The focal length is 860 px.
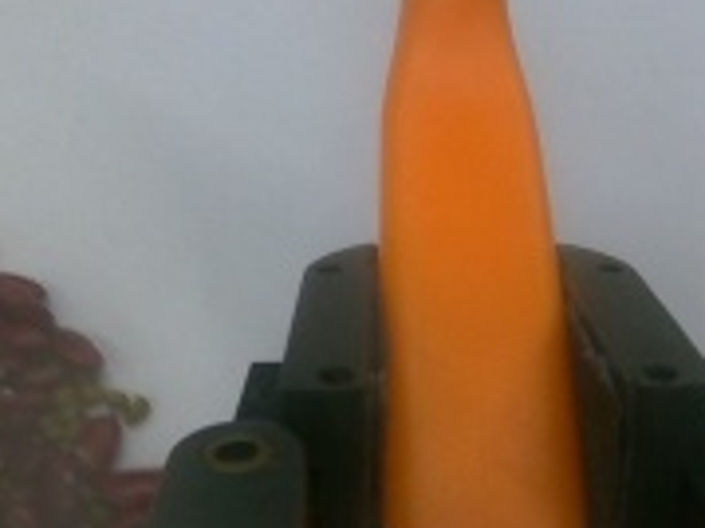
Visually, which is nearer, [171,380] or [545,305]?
[545,305]

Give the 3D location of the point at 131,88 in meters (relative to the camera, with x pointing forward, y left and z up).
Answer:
(0.236, 0.060, 0.048)

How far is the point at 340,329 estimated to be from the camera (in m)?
0.085

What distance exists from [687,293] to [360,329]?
0.454ft

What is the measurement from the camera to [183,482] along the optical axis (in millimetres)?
67

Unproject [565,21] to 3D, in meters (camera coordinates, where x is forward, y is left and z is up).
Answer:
(0.258, -0.065, 0.074)

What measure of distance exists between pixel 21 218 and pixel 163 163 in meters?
0.036

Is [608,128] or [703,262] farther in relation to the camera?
[608,128]

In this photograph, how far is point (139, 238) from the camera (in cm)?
20.6

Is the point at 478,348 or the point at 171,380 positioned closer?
the point at 478,348

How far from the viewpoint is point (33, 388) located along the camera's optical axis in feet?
0.591

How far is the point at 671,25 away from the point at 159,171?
6.29 inches

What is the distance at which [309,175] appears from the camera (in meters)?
0.218

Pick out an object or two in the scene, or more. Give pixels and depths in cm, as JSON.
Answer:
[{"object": "brush", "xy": [470, 285], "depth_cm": 8.4}]

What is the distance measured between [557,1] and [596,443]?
0.213 m

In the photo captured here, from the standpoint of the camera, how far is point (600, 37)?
10.00 inches

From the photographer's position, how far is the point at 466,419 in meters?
0.082

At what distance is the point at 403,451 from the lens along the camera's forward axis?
0.082 metres
